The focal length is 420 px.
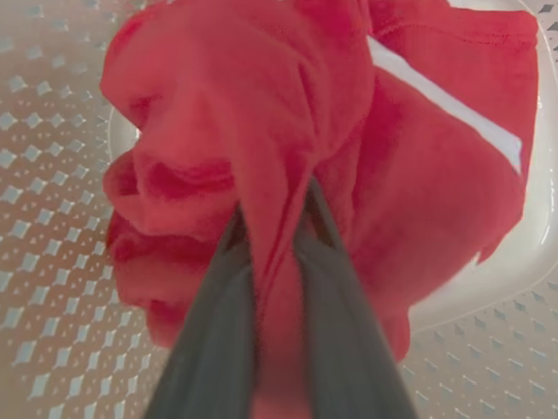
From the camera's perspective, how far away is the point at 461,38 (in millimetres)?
193

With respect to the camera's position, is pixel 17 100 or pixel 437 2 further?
pixel 437 2

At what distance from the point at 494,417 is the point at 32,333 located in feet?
0.67

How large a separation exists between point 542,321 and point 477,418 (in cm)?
7.8

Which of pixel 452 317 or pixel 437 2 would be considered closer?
pixel 437 2

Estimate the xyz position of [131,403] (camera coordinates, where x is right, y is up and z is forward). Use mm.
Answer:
(-61, -79, 184)

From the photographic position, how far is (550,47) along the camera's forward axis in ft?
0.76

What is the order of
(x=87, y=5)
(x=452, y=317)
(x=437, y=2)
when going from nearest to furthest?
(x=87, y=5)
(x=437, y=2)
(x=452, y=317)

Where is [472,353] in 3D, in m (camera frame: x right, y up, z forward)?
(0.110, -0.082, 0.248)

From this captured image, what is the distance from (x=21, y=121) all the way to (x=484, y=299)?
0.27 metres

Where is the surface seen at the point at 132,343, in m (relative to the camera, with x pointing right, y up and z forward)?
(-0.063, -0.058, 0.192)

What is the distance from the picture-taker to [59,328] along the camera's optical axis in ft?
0.53

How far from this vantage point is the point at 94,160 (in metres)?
0.18

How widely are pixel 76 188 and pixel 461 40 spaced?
0.19 m

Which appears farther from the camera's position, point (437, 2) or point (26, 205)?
point (437, 2)

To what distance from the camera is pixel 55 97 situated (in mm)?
156

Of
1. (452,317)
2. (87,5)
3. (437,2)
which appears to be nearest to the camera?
(87,5)

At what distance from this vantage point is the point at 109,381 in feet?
0.58

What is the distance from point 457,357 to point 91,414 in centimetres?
19.0

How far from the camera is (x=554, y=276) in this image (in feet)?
0.87

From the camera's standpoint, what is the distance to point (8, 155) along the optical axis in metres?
0.14

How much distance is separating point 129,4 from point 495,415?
0.793 ft

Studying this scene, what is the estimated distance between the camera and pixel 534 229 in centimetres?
27.4
